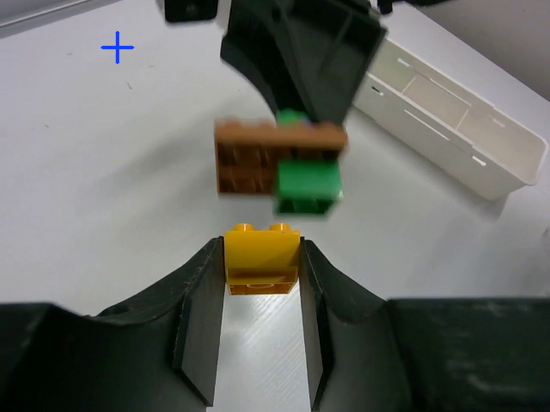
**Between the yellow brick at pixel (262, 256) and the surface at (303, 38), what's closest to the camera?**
the yellow brick at pixel (262, 256)

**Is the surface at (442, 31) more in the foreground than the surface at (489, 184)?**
nope

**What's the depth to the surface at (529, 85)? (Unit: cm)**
64.0 cm

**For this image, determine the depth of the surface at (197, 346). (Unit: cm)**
9.1 cm

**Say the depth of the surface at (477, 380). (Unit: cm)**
2.9 cm

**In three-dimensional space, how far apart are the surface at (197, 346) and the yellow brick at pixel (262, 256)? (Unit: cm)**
5.1 cm

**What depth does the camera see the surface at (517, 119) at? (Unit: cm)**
54.9 cm

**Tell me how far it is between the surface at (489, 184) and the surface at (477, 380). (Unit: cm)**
47.3 cm

